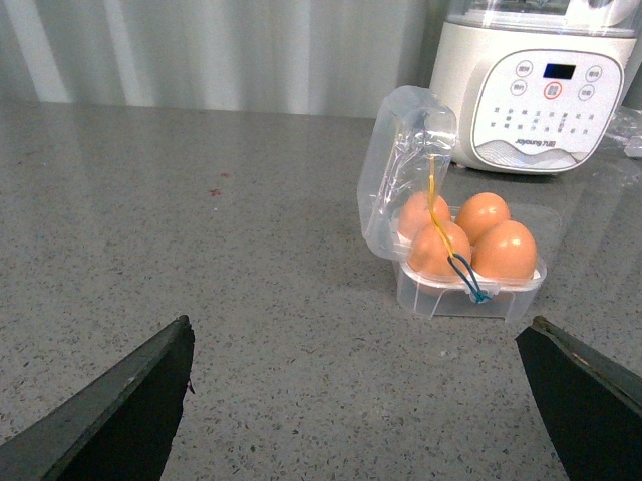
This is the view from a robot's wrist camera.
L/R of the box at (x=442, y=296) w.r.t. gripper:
Right
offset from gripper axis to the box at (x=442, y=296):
Right by 7.1 cm, then down by 8.9 cm
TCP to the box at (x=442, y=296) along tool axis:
13.2 cm
